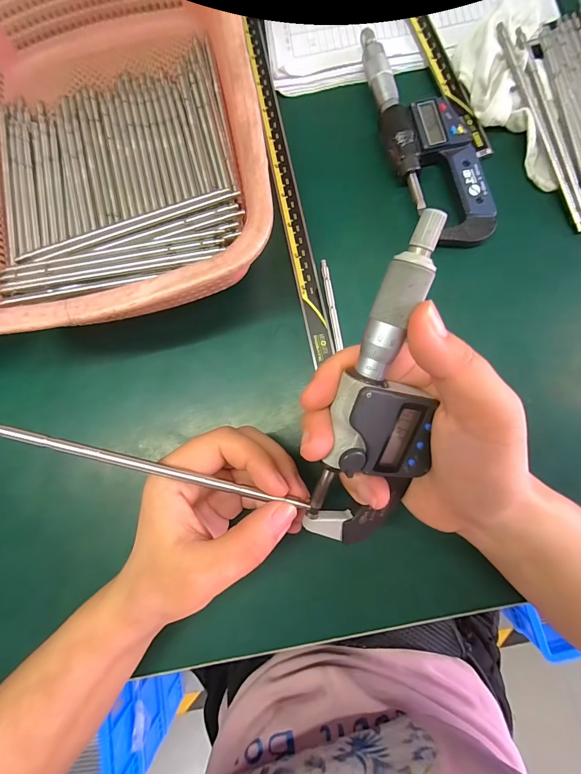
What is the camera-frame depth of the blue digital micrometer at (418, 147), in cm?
25.6
